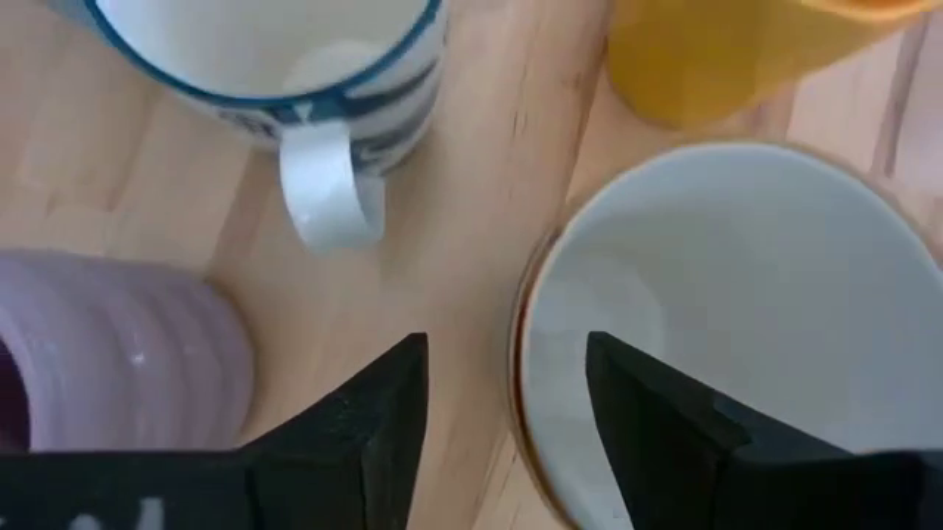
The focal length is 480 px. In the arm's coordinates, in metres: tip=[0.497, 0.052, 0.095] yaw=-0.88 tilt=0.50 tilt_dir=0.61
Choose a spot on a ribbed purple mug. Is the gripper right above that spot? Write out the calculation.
Ribbed purple mug: pixel (102, 346)
Where the gripper would land: (481, 342)
Gap right in the image ≈ -0.097 m
Gap up in the image ≈ 0.000 m
Image right, in the arm's axes = (cos(yaw), sin(yaw)) = (cos(-0.88), sin(-0.88)) = (0.637, -0.771)
Image up, in the arm's axes = (-sin(yaw), cos(yaw)) = (0.771, 0.637)
Move = gap right × image right + gap up × image up = -0.097 × (0.637, -0.771) + 0.000 × (0.771, 0.637) = (-0.062, 0.075) m
Goal = tip + move = (0.497, 0.052) + (-0.062, 0.075) = (0.435, 0.127) m
Length of the move = √((-0.062)² + 0.075²) = 0.097 m
Lined up (within 0.02 m)? 0.097 ≥ 0.02, so no
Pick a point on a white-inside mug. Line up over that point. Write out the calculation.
White-inside mug: pixel (707, 295)
Where the gripper would land: (481, 342)
Gap right in the image ≈ 0.074 m
Gap up in the image ≈ 0.016 m
Image right, in the arm's axes = (cos(yaw), sin(yaw)) = (cos(-0.88), sin(-0.88)) = (0.637, -0.771)
Image up, in the arm's axes = (-sin(yaw), cos(yaw)) = (0.771, 0.637)
Move = gap right × image right + gap up × image up = 0.074 × (0.637, -0.771) + 0.016 × (0.771, 0.637) = (0.059, -0.047) m
Goal = tip + move = (0.497, 0.052) + (0.059, -0.047) = (0.556, 0.005) m
Length of the move = √(0.059² + (-0.047)²) = 0.075 m
Lined up to begin with (within 0.02 m)? 0.075 ≥ 0.02, so no
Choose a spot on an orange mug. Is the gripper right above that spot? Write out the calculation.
Orange mug: pixel (738, 53)
Where the gripper would land: (481, 342)
Gap right in the image ≈ 0.079 m
Gap up in the image ≈ 0.093 m
Image right, in the arm's axes = (cos(yaw), sin(yaw)) = (cos(-0.88), sin(-0.88)) = (0.637, -0.771)
Image up, in the arm's axes = (-sin(yaw), cos(yaw)) = (0.771, 0.637)
Move = gap right × image right + gap up × image up = 0.079 × (0.637, -0.771) + 0.093 × (0.771, 0.637) = (0.122, -0.002) m
Goal = tip + move = (0.497, 0.052) + (0.122, -0.002) = (0.619, 0.050) m
Length of the move = √(0.122² + (-0.002)²) = 0.122 m
Lined up (within 0.02 m)? 0.122 ≥ 0.02, so no
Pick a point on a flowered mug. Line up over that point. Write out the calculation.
Flowered mug: pixel (252, 43)
Where the gripper would land: (481, 342)
Gap right in the image ≈ -0.099 m
Gap up in the image ≈ 0.128 m
Image right, in the arm's axes = (cos(yaw), sin(yaw)) = (cos(-0.88), sin(-0.88)) = (0.637, -0.771)
Image up, in the arm's axes = (-sin(yaw), cos(yaw)) = (0.771, 0.637)
Move = gap right × image right + gap up × image up = -0.099 × (0.637, -0.771) + 0.128 × (0.771, 0.637) = (0.036, 0.158) m
Goal = tip + move = (0.497, 0.052) + (0.036, 0.158) = (0.533, 0.210) m
Length of the move = √(0.036² + 0.158²) = 0.162 m
Lined up to begin with (within 0.02 m)? 0.162 ≥ 0.02, so no
